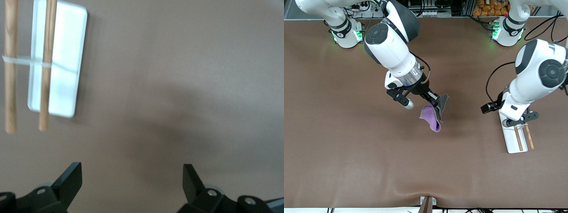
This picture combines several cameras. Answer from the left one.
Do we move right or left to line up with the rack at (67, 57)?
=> Left.
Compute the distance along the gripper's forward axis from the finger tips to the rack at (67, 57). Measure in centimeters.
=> 22.4 centimeters.
